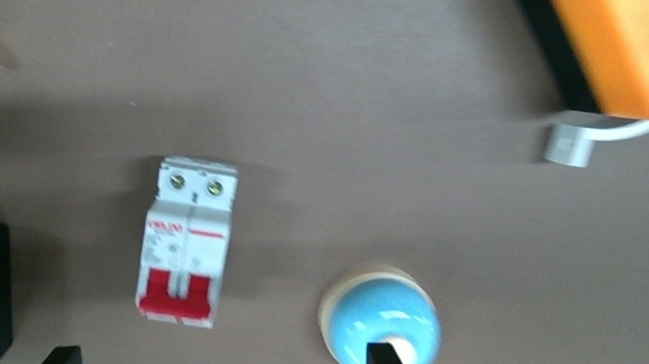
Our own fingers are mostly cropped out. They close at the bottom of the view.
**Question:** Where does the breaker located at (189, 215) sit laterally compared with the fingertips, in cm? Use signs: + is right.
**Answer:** -1.8

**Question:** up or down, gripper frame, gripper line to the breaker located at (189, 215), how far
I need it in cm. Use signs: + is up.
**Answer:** 3.4

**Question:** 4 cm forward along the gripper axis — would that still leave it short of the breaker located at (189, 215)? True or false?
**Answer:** true

